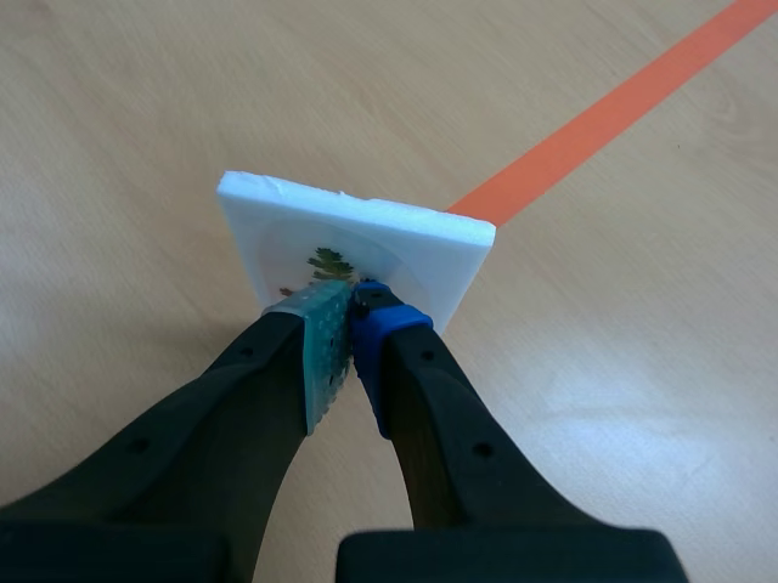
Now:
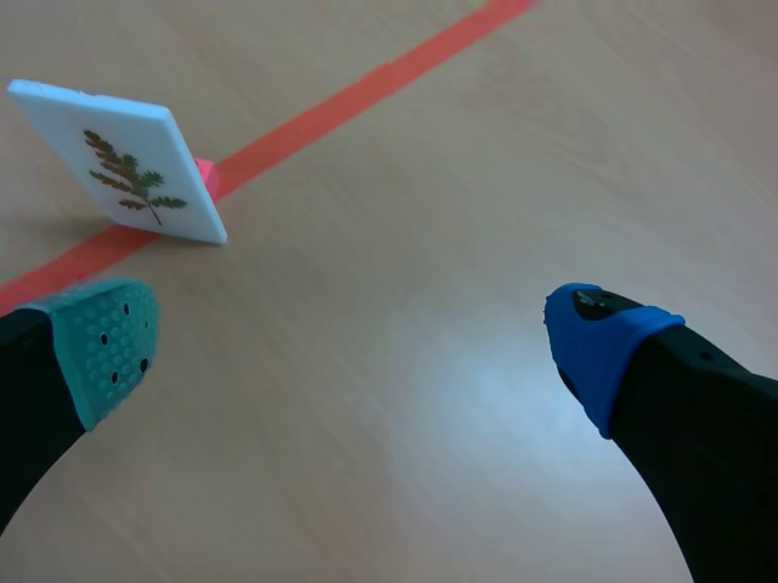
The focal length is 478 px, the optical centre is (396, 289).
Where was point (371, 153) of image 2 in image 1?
[592, 229]
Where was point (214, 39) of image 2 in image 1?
[372, 76]
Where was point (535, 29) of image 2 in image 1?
[761, 61]
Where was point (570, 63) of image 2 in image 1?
out of view
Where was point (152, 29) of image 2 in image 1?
[295, 64]
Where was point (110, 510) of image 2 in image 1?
out of view
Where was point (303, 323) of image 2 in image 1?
hidden
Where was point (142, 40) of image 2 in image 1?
[284, 78]
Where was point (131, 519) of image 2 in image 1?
out of view
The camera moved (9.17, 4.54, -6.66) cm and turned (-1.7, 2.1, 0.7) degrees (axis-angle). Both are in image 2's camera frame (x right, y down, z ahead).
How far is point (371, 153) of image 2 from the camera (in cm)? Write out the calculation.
Same point in image 1: (592, 229)
Lens distortion: small
With the camera's turn undone = (592, 229) rotated by (1.7, -2.1, -0.7) degrees = (572, 213)
Shift in x = 572 − 371 = 201 px
Pixels from centre = 572 − 396 = 176 px
Depth = (focal length × move right − pixels from centre × move ahead) ÷ shift = (478 × 9.17 − 176 × (-6.66)) ÷ 201 = (4383.26 − (-1172.16)) ÷ 201 = 5555.42 ÷ 201 = 27.6 cm
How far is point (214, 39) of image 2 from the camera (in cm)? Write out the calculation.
Same point in image 1: (372, 76)
Lens distortion: small
With the camera's turn undone = (372, 76) rotated by (1.7, -2.1, -0.7) degrees = (351, 59)
Shift in x = 351 − 214 = 137 px
Pixels from centre = 351 − 396 = -45 px
Depth = (focal length × move right − pixels from centre × move ahead) ÷ shift = (478 × 9.17 − (-45) × (-6.66)) ÷ 137 = (4383.26 − 299.7) ÷ 137 = 4083.56 ÷ 137 = 29.8 cm
